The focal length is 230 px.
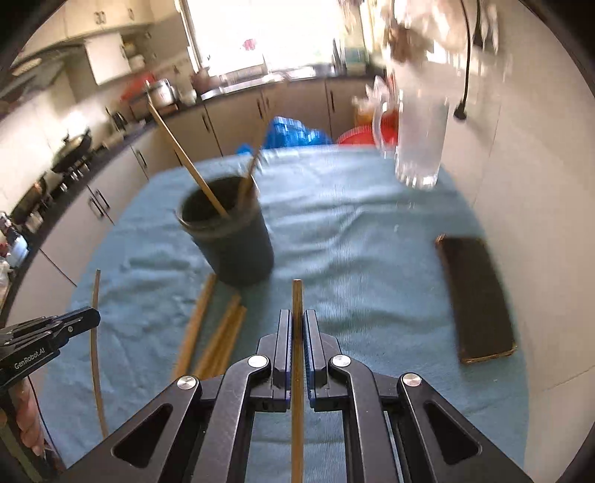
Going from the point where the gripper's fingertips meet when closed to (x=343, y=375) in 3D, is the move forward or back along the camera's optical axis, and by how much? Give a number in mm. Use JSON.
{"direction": "back", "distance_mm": 57}

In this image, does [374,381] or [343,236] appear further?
[343,236]

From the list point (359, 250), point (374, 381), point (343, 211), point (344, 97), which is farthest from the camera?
point (344, 97)

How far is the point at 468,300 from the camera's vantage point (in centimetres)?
19.4

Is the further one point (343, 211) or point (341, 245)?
point (343, 211)

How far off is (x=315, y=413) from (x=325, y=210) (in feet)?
0.852

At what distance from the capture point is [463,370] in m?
0.157

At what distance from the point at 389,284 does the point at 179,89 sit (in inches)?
85.47

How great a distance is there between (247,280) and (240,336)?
0.065 meters

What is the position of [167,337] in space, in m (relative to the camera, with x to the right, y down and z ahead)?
(-0.149, 0.096, 0.229)

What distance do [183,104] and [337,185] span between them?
4.963ft

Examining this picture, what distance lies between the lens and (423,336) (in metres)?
0.191

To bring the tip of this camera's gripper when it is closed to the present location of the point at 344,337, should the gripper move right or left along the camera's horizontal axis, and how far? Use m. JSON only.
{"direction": "right", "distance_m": 0.048}

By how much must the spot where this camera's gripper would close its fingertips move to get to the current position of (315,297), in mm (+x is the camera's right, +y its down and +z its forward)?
(23, 7, 110)

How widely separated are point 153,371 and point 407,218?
0.382m

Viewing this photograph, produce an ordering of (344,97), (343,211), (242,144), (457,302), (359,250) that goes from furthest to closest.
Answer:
(242,144) → (344,97) → (343,211) → (359,250) → (457,302)

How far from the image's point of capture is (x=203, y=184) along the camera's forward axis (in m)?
0.217

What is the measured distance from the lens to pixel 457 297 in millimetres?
201

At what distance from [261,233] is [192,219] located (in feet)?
0.240

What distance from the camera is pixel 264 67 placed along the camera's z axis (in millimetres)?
1246

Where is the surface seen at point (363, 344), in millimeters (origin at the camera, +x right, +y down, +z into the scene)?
(67, 83, 199)

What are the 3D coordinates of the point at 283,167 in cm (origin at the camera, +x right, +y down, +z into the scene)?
(-1.9, -17.6, 42.5)

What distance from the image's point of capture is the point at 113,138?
97.3cm

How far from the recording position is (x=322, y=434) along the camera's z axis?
151mm

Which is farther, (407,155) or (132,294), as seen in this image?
(407,155)

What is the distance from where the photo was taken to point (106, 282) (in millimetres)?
303

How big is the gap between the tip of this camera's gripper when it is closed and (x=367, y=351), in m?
0.108
